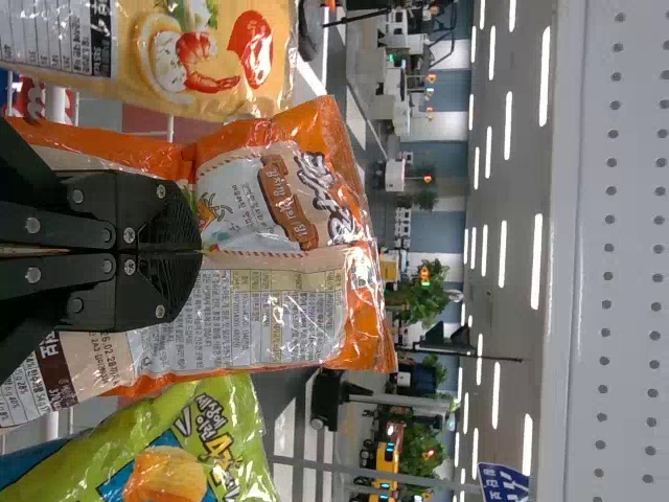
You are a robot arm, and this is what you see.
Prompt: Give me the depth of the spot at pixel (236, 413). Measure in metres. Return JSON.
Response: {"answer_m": 0.270}

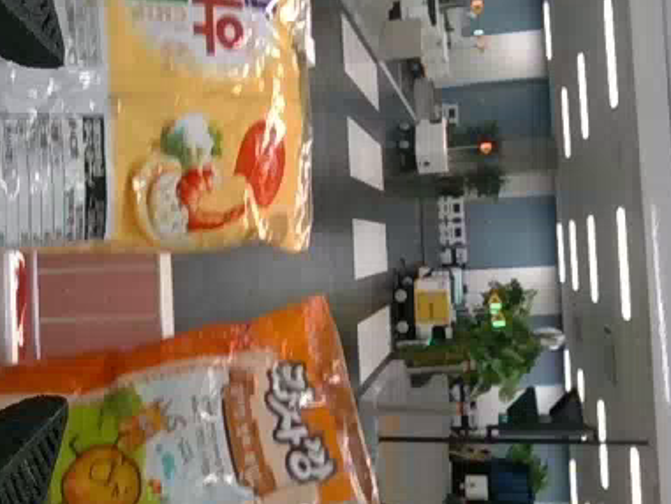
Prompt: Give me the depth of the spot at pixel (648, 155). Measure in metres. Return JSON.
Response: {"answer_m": 0.319}

